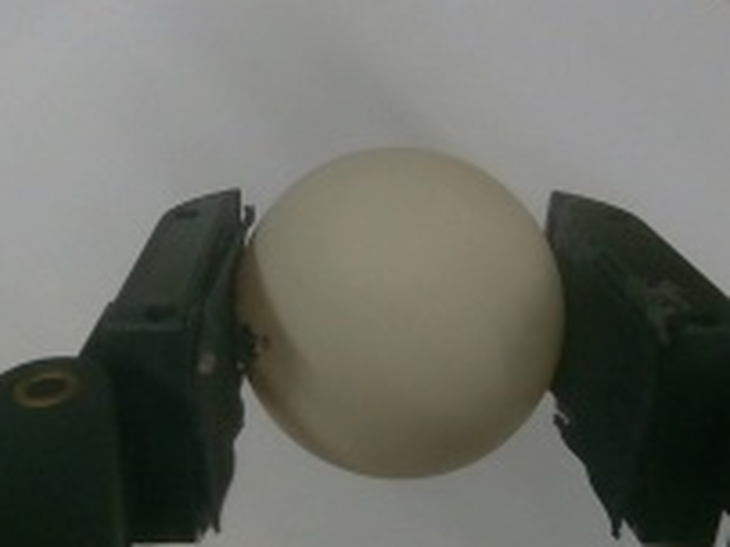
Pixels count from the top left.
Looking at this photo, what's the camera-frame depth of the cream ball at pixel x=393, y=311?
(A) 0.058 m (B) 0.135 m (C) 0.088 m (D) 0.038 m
(C) 0.088 m
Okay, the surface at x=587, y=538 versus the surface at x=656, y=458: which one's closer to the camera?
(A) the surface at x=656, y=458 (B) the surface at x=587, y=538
(A) the surface at x=656, y=458
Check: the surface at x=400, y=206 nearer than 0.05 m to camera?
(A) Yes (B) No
(B) No
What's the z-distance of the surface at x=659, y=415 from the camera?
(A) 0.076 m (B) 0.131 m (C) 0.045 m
(A) 0.076 m
